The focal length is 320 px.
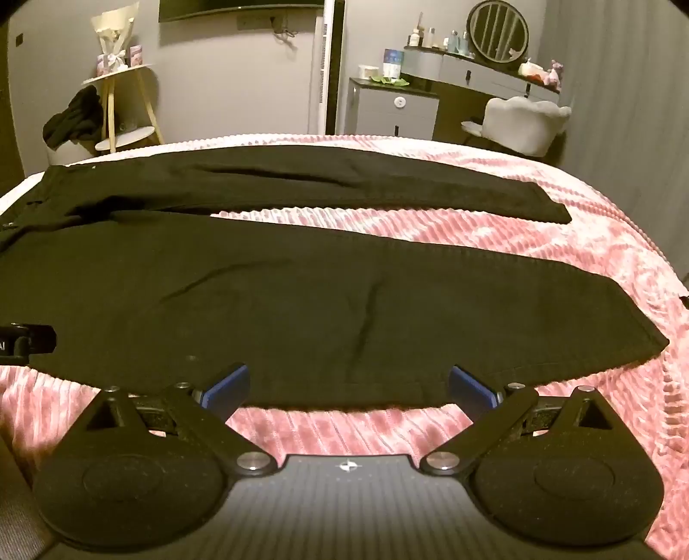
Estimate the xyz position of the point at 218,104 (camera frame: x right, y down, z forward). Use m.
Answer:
(-0.893, -1.313, 1.775)

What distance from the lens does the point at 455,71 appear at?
1369 millimetres

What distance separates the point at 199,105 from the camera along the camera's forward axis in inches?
68.77

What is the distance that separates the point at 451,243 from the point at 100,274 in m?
0.451

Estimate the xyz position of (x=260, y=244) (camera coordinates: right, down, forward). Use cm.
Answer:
(-10.5, -6.0, 36.8)

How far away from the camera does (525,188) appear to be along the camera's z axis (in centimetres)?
56.7

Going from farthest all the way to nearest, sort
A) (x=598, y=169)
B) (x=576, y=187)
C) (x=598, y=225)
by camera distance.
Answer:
(x=598, y=169) → (x=576, y=187) → (x=598, y=225)

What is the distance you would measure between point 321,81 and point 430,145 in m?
1.316

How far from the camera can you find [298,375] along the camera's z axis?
0.252m

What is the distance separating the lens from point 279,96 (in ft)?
5.983

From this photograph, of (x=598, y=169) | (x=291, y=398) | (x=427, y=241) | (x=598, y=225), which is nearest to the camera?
(x=291, y=398)

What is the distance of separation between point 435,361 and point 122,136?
92.44 inches

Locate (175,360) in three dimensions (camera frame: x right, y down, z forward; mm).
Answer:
(-151, 57, 245)

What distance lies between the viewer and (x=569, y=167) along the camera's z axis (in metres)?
1.559

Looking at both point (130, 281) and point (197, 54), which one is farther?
point (197, 54)

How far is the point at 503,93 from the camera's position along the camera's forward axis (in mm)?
1452

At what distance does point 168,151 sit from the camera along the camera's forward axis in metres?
0.578

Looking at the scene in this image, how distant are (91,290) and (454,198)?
536 millimetres

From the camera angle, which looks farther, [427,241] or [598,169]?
[598,169]

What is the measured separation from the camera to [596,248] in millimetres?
420

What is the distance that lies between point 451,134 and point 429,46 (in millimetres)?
625

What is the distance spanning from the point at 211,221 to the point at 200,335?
0.624ft

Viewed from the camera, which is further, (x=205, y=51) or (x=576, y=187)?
(x=205, y=51)
